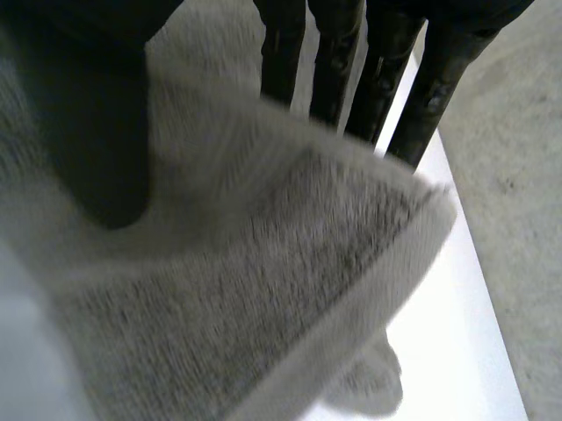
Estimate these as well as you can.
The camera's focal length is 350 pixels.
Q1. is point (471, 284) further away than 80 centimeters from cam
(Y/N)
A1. N

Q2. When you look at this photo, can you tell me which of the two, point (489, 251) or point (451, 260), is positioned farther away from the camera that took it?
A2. Point (489, 251)

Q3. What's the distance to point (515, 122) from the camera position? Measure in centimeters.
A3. 53.8 centimeters

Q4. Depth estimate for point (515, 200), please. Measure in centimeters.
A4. 53.4 centimeters

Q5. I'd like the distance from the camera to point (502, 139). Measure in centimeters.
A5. 54.9 centimeters

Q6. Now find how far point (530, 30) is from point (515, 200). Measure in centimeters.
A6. 26.5 centimeters

